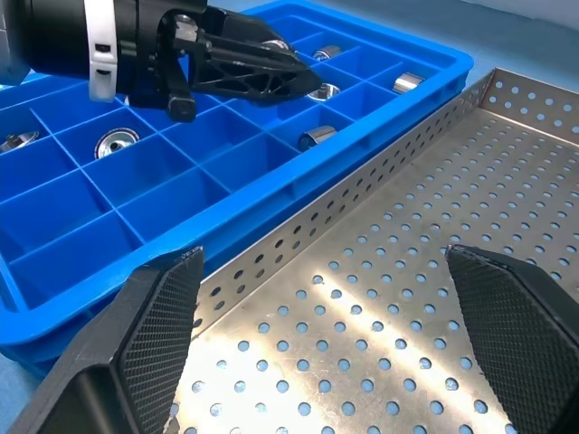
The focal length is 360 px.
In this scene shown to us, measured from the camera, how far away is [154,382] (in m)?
0.069

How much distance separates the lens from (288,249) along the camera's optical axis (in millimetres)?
231

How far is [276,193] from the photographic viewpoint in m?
0.207

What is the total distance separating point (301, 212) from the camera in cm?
21.6

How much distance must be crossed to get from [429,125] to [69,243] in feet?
0.914

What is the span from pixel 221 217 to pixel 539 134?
338mm

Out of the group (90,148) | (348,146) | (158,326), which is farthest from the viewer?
(90,148)

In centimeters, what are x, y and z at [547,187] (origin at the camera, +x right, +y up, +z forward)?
(22.2, 2.2, 29.8)

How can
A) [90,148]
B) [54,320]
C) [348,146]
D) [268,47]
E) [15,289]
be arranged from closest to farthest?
[54,320] → [15,289] → [268,47] → [348,146] → [90,148]

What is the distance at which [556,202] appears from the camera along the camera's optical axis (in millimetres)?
285

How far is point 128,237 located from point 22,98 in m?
0.164

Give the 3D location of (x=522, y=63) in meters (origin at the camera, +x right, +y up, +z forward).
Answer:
(0.302, 0.189, 0.449)

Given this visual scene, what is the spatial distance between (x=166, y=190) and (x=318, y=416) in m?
0.157

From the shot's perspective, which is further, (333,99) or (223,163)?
(333,99)

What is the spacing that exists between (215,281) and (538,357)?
0.148 meters

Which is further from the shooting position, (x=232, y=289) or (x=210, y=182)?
(x=210, y=182)

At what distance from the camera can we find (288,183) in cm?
20.5

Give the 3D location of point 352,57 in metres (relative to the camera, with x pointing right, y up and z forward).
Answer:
(0.073, 0.165, 0.378)

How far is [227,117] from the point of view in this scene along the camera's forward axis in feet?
0.979

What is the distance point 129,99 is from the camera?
0.615 feet

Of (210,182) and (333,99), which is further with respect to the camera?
(333,99)

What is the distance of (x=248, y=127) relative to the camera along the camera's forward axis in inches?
11.22

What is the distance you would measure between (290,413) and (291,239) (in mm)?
97
